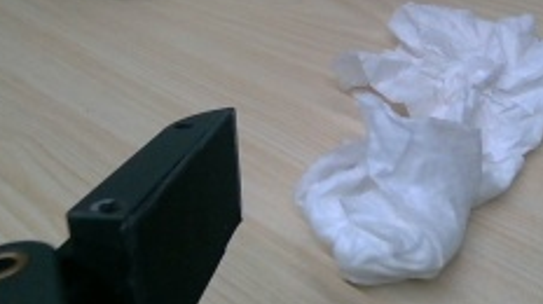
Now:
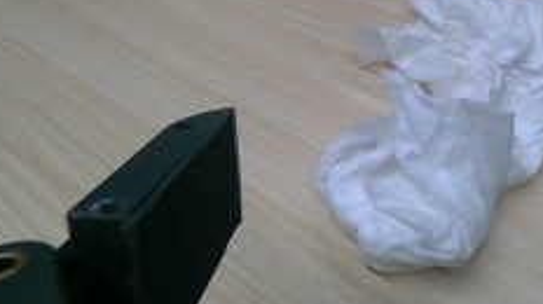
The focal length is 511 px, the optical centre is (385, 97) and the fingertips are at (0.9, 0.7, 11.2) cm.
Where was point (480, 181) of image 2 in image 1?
[452, 195]
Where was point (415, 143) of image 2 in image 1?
[387, 162]
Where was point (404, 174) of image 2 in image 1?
[377, 191]
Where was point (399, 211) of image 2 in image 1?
[372, 225]
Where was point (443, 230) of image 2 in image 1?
[414, 241]
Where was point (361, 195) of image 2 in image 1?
[338, 211]
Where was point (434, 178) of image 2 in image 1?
[406, 194]
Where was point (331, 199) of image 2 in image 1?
[309, 216]
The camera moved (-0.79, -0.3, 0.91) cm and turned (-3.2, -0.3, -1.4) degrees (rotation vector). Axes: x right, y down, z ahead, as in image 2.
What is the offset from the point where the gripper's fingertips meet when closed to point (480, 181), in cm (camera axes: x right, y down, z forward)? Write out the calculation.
In image 1: (452, 195)
Lens distortion: small
Without the rotation = (452, 195) rotated by (3.2, 0.3, 1.4) degrees = (452, 167)
Parallax in x = 452 - 480 = -28 px
Pixels from centre = 452 - 385 = 67 px
Depth = (focal length · move right - pixels from centre · move ahead) / parallax = (511 · (-0.79) - 67 · 0.91) / (-28) = (-403.69 - 60.97) / (-28) = -464.66 / (-28) = 16.6 cm
Right of the camera = (x - centre x) · depth / focal length = (480 - 385) · 16.6 / 511 = 3.1 cm
Down from the camera = (y - centre y) · depth / focal length = (181 - 97) · 16.6 / 511 = 2.7 cm
Offset = (right, down, depth) - fingertips = (3.1, 2.7, 16.6) - (0.9, 0.7, 11.2) = (2.2, 2.0, 5.4) cm
Between the fingers? no
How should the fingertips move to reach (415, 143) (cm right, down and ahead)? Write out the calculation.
In image 1: (387, 162)
Lens distortion: small
Without the rotation = (387, 162) rotated by (3.2, 0.3, 1.4) degrees = (388, 133)
Parallax in x = 388 - 415 = -27 px
Pixels from centre = 388 - 385 = 3 px
Depth = (focal length · move right - pixels from centre · move ahead) / parallax = (511 · (-0.79) - 3 · 0.91) / (-27) = (-403.69 - 2.73) / (-27) = -406.42 / (-27) = 15.1 cm
Right of the camera = (x - centre x) · depth / focal length = (415 - 385) · 15.1 / 511 = 0.9 cm
Down from the camera = (y - centre y) · depth / focal length = (143 - 97) · 15.1 / 511 = 1.4 cm
Offset = (right, down, depth) - fingertips = (0.9, 1.4, 15.1) - (0.9, 0.7, 11.2) = (0.0, 0.7, 3.9) cm
Between the fingers? no
